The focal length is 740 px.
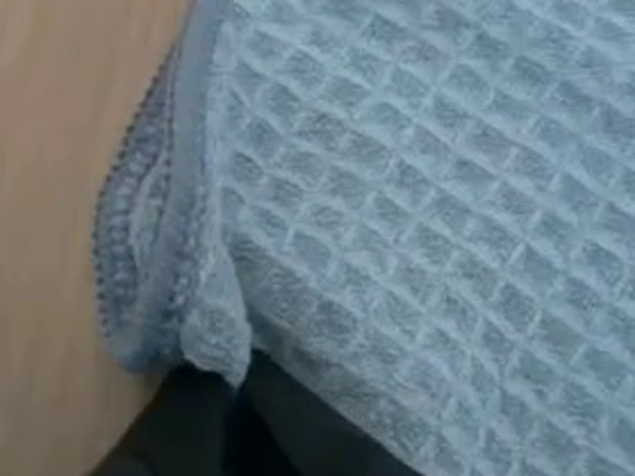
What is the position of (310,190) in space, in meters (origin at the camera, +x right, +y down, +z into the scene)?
(-0.002, -0.007, 0.110)

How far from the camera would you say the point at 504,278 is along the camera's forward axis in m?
0.114

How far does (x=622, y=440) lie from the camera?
112 millimetres

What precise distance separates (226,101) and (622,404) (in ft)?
0.231

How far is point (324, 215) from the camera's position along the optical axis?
10.9 cm

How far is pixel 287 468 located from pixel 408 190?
5.2 centimetres

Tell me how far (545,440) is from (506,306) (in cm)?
1.9

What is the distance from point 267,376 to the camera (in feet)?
0.316

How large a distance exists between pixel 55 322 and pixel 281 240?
3.4 cm

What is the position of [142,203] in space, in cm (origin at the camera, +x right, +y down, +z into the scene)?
(-2.5, -0.5, 10.5)

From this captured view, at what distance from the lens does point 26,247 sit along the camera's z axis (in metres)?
0.102

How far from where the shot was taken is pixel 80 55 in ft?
0.364

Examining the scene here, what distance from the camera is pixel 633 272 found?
0.390ft

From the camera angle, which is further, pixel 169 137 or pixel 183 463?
pixel 169 137

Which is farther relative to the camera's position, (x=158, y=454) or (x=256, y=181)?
(x=256, y=181)

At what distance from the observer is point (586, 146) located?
0.122 metres

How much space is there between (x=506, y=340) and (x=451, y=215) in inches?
0.76

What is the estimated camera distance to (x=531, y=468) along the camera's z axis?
0.108 m

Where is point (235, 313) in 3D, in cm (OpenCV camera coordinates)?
(-1.1, 1.0, 10.0)

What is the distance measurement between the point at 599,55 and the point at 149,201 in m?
0.073

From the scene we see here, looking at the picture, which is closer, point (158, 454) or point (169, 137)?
point (158, 454)
